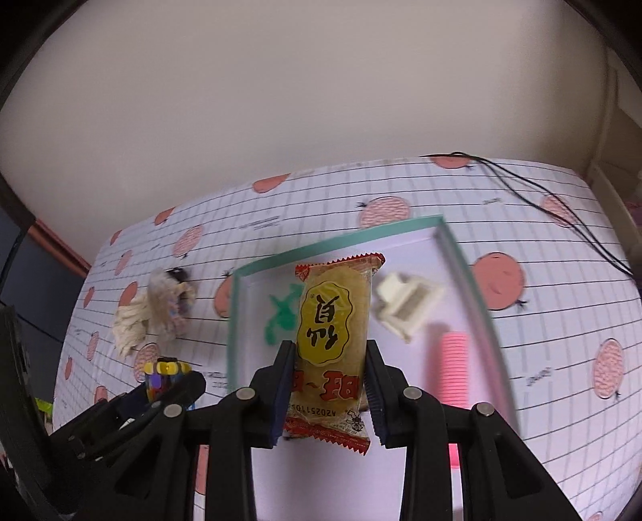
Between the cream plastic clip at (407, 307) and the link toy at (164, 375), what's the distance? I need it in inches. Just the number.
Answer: 8
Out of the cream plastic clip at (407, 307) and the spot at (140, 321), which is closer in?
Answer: cream plastic clip at (407, 307)
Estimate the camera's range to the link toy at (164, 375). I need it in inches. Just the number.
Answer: 5
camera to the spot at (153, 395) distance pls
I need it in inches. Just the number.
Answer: 5
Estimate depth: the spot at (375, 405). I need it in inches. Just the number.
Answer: 3
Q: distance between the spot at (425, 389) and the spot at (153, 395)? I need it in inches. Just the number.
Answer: 8
